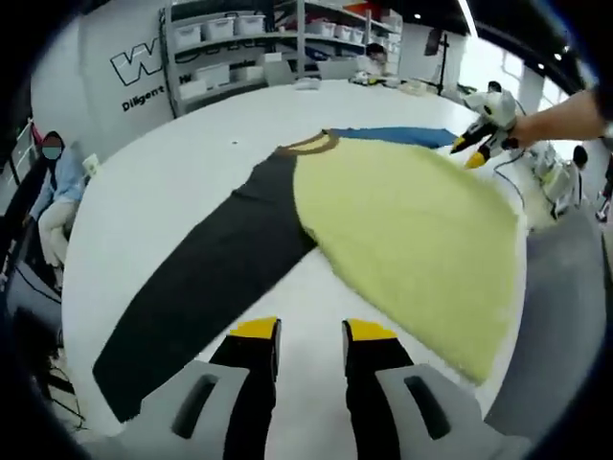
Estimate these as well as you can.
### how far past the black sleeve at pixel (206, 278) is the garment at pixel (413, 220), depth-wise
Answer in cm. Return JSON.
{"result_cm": 5.5}

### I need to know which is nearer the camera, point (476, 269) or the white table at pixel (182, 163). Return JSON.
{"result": "point (476, 269)"}

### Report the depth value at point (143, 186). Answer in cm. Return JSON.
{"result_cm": 30.4}

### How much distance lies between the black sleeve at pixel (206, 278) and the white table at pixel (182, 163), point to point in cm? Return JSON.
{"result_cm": 29.8}

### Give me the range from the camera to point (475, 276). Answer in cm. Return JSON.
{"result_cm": 17.6}

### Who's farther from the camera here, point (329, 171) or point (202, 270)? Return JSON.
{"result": "point (329, 171)"}

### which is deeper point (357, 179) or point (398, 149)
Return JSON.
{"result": "point (398, 149)"}

